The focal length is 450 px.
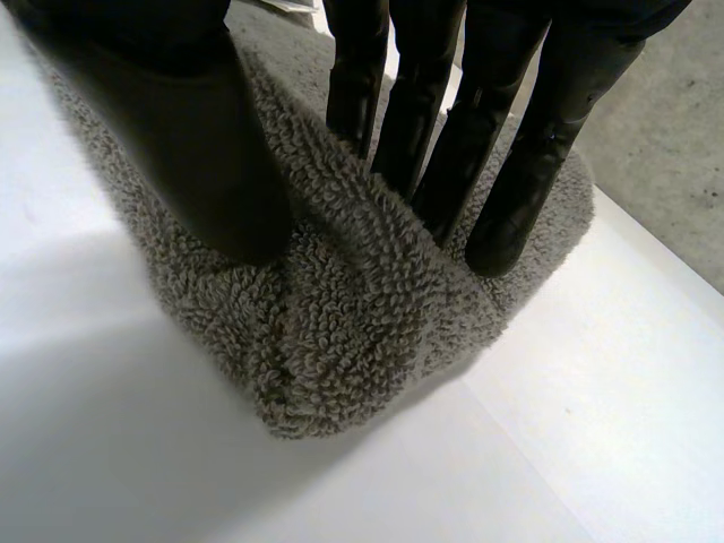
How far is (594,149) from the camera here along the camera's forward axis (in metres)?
0.602

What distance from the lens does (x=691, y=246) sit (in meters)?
0.549

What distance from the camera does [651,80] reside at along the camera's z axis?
21.62 inches

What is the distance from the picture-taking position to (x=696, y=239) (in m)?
0.545

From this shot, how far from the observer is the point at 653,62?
1.787 ft

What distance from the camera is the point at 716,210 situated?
529 millimetres

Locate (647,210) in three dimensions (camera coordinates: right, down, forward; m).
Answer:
(0.376, -0.074, 0.573)

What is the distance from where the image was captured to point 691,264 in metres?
0.551

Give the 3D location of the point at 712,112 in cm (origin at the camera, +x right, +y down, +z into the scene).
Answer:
(41.5, -18.2, 51.7)

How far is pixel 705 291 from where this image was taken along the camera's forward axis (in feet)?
1.635

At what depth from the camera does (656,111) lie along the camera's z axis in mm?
551

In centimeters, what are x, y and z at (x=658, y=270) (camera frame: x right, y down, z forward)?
(31.8, 0.3, 46.6)
